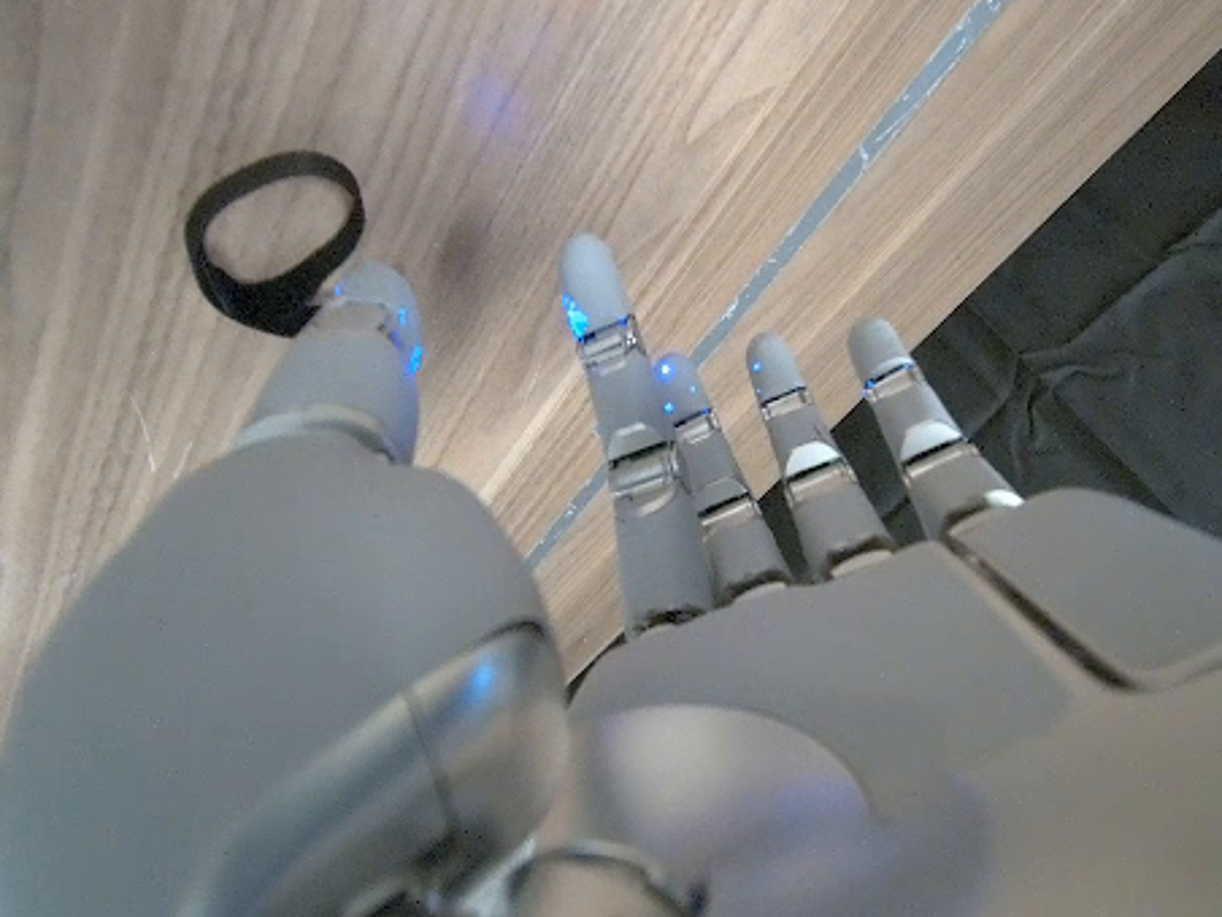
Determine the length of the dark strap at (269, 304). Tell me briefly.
The estimate for the length of the dark strap at (269, 304) is 5.1 centimeters.
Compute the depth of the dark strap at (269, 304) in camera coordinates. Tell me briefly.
Looking through the camera, the dark strap at (269, 304) is about 18.2 centimeters away.
